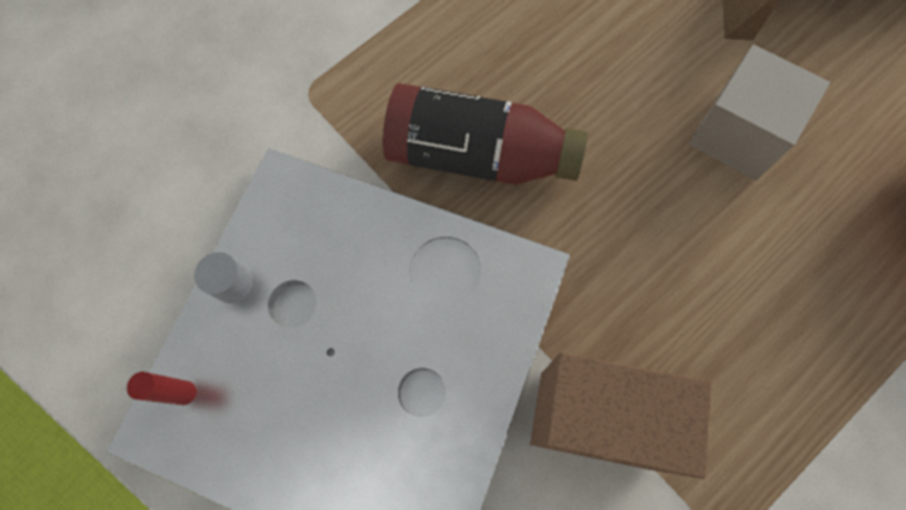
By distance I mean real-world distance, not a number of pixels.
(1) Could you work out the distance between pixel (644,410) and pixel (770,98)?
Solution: Approx. 20 centimeters.
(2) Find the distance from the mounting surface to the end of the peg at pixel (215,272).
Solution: Approx. 2 centimeters.
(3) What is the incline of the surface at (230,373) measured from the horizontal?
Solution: Approx. 0°.
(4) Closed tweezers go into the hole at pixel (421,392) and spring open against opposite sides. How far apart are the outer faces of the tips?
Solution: Approx. 3 centimeters.
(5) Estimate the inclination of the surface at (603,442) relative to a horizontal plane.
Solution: Approx. 0°.
